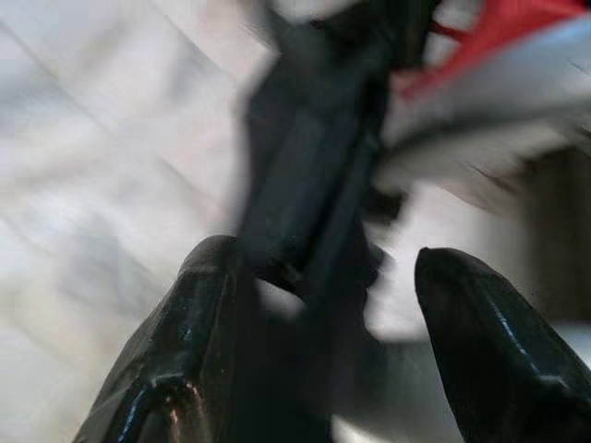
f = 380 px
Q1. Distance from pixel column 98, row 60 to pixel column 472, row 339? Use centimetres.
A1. 105.7

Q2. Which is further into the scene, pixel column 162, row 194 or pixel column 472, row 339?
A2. pixel column 162, row 194

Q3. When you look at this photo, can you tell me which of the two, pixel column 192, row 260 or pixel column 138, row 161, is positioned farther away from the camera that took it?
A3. pixel column 138, row 161

